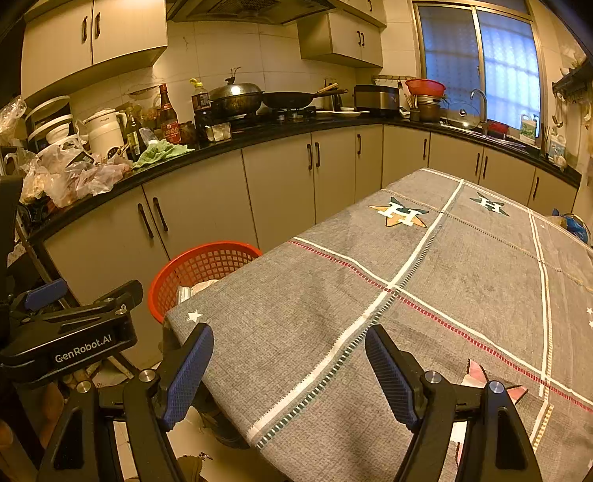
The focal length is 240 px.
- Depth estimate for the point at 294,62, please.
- 138.1 cm
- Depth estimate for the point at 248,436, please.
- 12.0 cm
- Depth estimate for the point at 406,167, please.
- 148.5 cm
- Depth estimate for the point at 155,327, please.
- 81.5 cm
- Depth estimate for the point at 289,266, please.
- 27.0 cm
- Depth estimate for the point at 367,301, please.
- 22.0 cm
